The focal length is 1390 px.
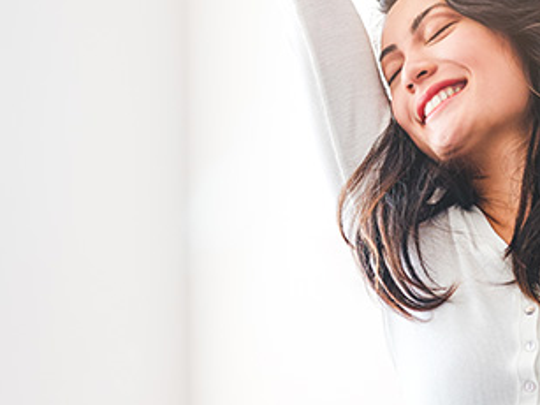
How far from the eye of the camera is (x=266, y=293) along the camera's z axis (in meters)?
3.00

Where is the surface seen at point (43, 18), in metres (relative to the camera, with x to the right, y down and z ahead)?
(-0.49, -0.40, 3.04)

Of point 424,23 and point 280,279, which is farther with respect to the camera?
point 280,279

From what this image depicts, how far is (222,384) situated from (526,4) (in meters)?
2.04

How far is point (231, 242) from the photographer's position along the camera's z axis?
310 centimetres

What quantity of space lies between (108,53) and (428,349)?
83.3 inches

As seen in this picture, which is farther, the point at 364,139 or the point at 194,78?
the point at 194,78

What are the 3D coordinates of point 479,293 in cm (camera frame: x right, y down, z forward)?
(17, 7, 114)

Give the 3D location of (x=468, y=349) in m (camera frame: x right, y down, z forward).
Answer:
(0.16, 0.12, 1.12)

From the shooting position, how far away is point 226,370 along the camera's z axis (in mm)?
3084

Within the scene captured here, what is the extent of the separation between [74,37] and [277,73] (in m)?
0.45

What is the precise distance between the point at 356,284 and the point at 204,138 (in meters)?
0.62

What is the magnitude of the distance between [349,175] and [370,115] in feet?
0.19

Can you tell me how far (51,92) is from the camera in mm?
3034

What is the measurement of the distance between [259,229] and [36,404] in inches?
23.3

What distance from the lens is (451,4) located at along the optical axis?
47.1 inches

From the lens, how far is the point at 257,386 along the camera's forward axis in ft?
9.84

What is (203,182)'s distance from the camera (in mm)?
3210

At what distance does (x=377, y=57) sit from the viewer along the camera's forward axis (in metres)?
1.25

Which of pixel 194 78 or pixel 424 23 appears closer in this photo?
pixel 424 23

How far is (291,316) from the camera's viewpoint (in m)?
2.93
